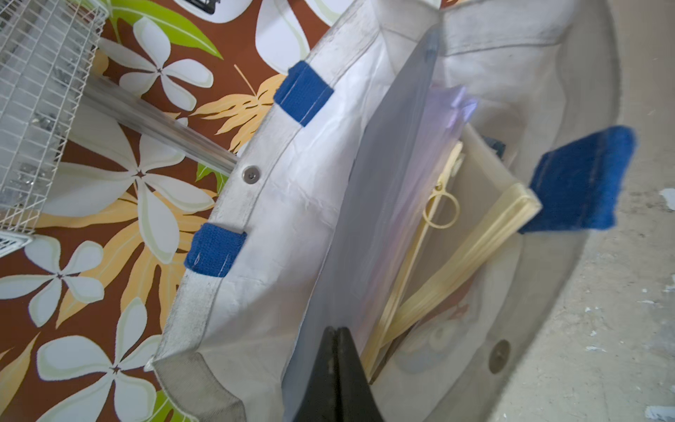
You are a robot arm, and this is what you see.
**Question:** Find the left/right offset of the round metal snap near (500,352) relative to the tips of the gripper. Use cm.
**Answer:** Around 6.6 centimeters to the right.

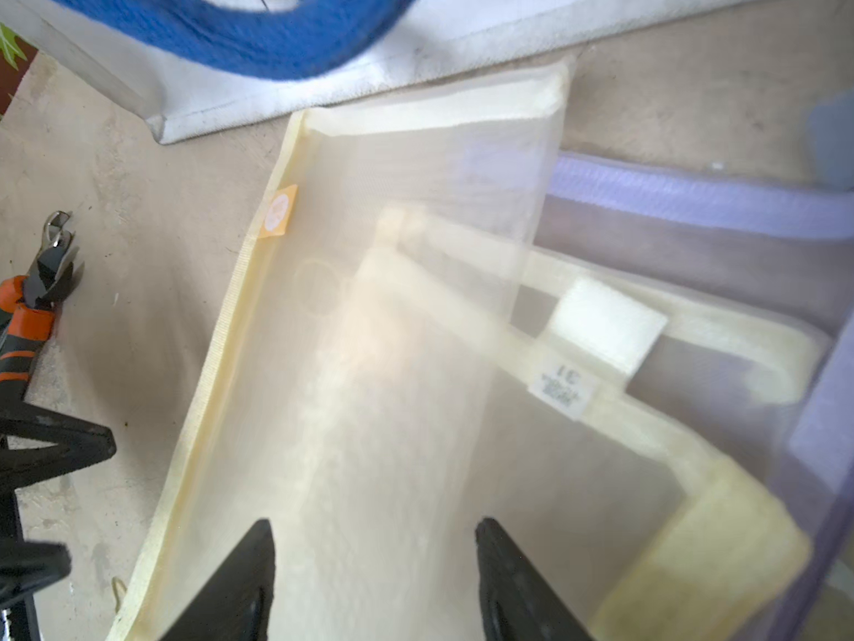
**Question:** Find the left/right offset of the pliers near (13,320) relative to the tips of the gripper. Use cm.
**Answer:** Around 23.6 centimeters to the left.

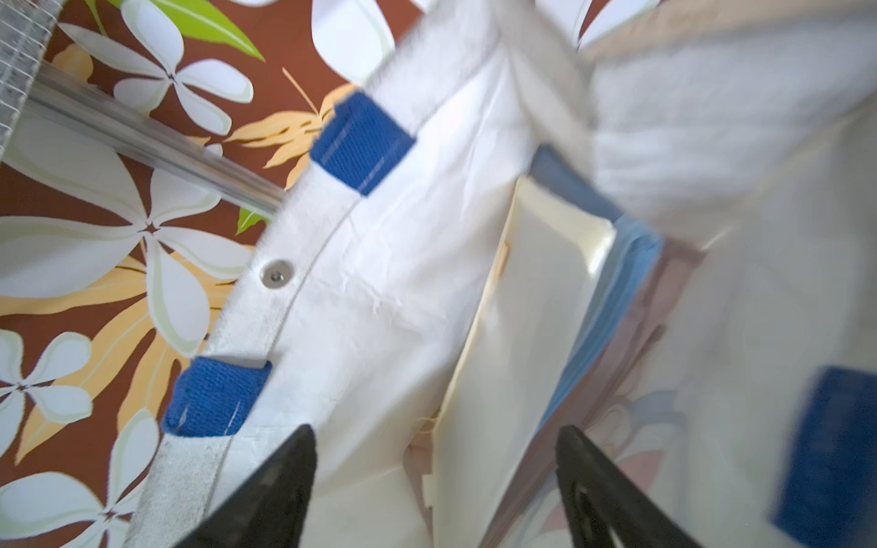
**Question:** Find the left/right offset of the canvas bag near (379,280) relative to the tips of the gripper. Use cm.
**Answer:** Around 3.8 centimeters to the left.

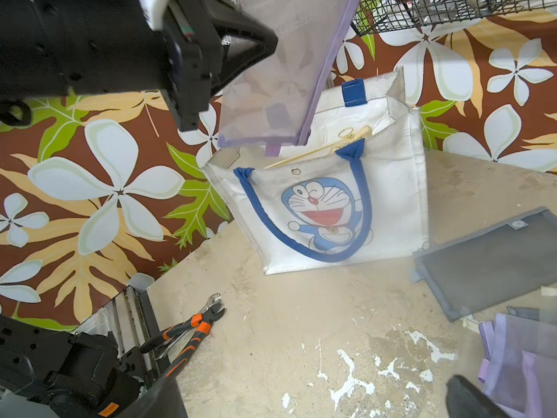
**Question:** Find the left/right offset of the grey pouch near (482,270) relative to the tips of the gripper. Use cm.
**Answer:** Around 25.5 centimeters to the right.

